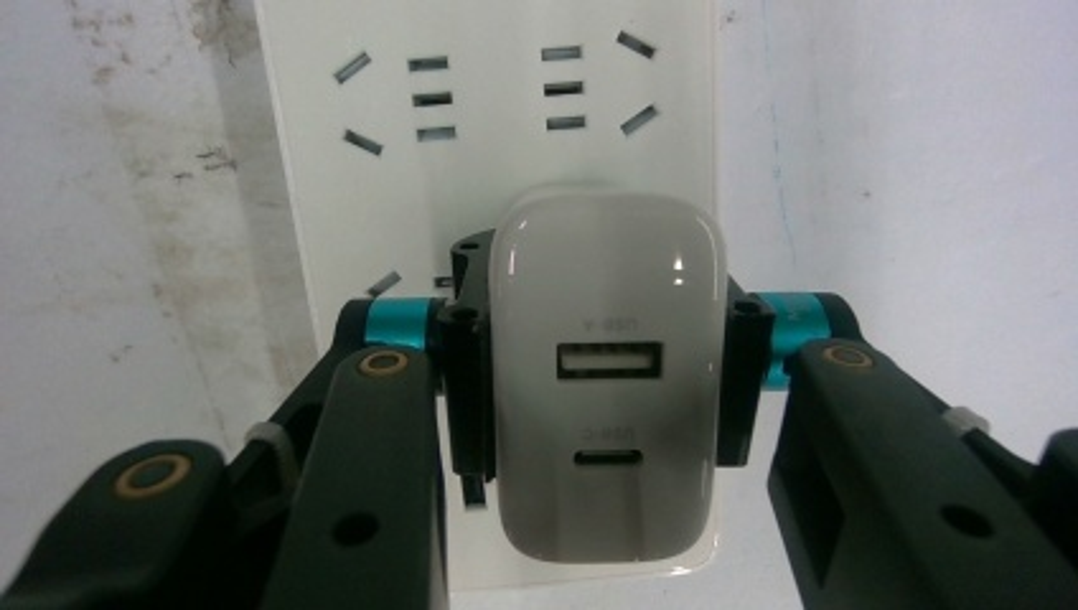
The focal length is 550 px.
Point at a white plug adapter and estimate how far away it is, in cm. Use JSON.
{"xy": [608, 257], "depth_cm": 7.8}
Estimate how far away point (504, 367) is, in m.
0.08
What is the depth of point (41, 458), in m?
0.15
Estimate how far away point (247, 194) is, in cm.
13.7
